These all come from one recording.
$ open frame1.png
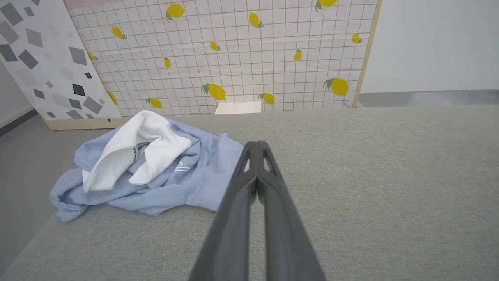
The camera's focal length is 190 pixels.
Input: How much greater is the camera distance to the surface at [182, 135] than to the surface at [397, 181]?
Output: about 61 millimeters
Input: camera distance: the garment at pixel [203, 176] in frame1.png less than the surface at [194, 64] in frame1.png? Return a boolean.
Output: true
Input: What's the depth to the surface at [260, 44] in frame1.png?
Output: about 795 millimeters
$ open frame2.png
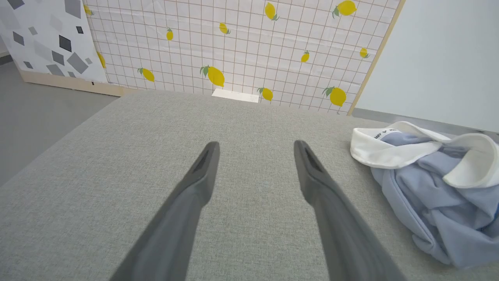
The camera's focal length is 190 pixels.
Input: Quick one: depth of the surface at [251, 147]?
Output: about 295 millimeters
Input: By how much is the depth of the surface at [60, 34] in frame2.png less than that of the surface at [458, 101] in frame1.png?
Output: 236 millimeters
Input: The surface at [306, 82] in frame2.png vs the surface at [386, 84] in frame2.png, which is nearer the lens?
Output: the surface at [306, 82] in frame2.png
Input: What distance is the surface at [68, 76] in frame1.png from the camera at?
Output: about 912 millimeters
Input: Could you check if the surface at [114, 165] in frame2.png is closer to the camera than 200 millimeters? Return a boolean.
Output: false
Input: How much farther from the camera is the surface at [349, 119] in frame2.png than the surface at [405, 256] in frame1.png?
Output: 244 millimeters
